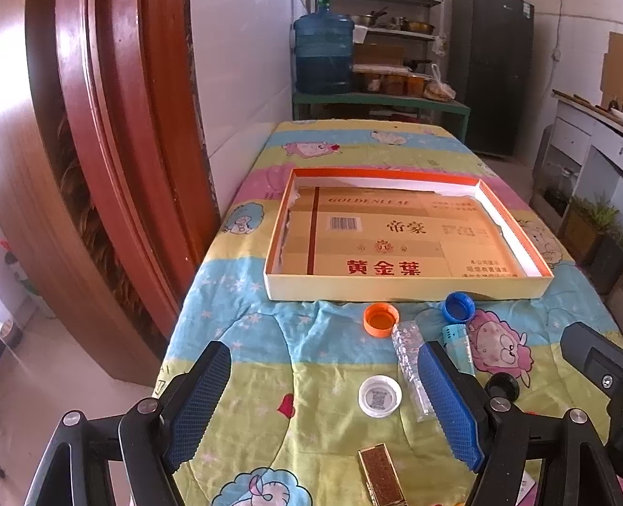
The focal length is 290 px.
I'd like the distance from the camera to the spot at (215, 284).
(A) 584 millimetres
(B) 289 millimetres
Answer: (B) 289 millimetres
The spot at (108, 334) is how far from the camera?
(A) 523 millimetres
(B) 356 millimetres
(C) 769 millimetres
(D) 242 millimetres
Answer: (A) 523 millimetres
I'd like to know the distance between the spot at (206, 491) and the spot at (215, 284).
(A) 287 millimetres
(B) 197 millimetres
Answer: (B) 197 millimetres
